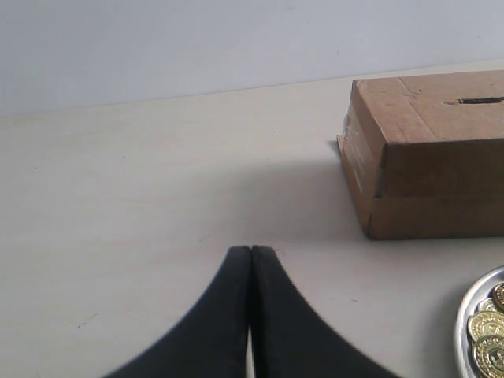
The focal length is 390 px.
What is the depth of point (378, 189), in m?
0.33
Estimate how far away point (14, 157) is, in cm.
55.3
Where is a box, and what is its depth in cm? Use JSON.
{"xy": [437, 177], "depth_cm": 31.5}
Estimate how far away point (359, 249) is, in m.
0.36
